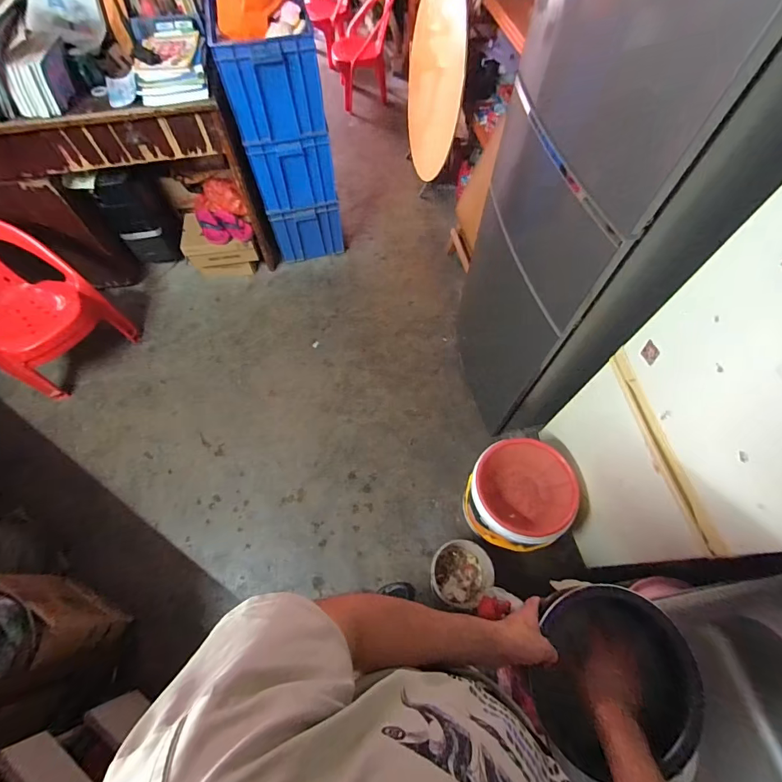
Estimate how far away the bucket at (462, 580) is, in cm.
136.3
